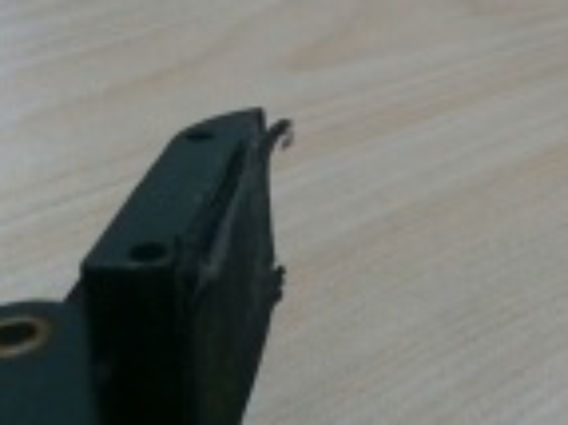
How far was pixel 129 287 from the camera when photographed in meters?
0.07

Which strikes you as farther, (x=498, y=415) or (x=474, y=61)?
(x=474, y=61)

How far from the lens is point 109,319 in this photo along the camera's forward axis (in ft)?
0.25

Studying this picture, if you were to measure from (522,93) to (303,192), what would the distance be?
2.56 inches

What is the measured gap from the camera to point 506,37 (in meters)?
0.22

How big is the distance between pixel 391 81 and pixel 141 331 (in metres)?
0.14

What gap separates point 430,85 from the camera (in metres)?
0.21

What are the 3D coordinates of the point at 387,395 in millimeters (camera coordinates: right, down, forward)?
(18, 30, 146)

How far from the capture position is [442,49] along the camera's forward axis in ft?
0.71

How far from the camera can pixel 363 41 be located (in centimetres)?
21.8

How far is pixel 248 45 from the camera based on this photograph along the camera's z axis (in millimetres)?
214

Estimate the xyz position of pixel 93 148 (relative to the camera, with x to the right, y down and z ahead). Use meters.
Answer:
(-0.039, -0.014, 0.186)

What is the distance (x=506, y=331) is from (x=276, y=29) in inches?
4.09

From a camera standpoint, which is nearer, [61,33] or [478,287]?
[478,287]

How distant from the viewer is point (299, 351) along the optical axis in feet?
0.50

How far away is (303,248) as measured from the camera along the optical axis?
16.8cm

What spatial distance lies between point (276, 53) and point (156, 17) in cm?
3.3

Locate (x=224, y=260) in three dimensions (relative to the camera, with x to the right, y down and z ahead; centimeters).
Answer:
(-0.5, 0.4, 8.2)

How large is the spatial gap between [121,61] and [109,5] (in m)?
0.03

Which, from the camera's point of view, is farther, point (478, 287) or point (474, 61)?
point (474, 61)

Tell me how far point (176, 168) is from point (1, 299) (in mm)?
80
